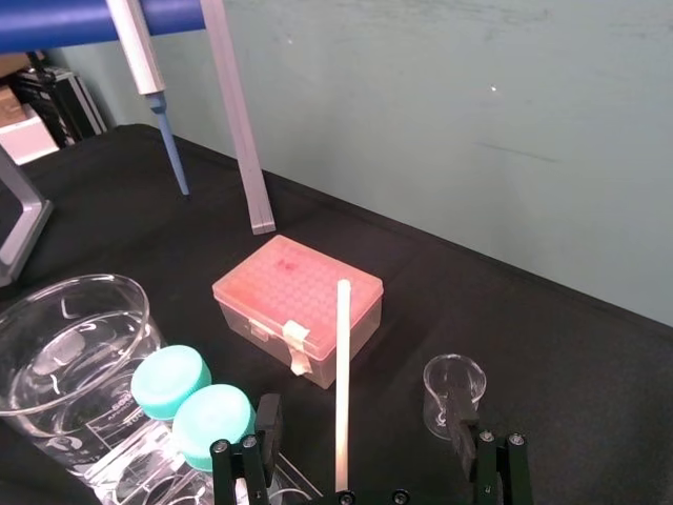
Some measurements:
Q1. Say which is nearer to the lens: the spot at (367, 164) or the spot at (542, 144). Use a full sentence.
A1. In this photo, of the spot at (367, 164) and the spot at (542, 144), the one closer to the camera is the spot at (542, 144).

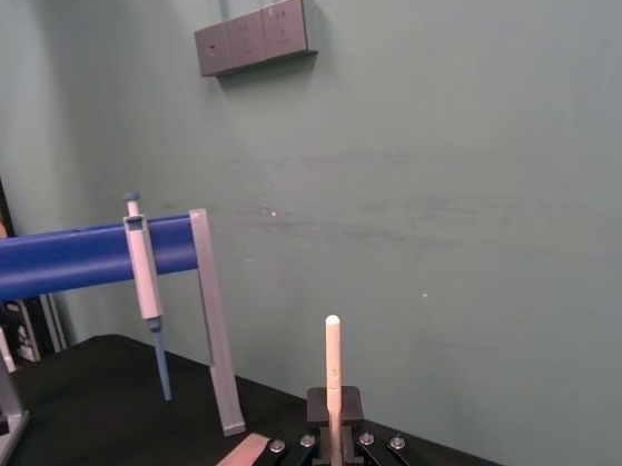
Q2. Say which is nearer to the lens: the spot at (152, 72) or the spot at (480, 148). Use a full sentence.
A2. In this photo, of the spot at (152, 72) and the spot at (480, 148), the one closer to the camera is the spot at (480, 148).

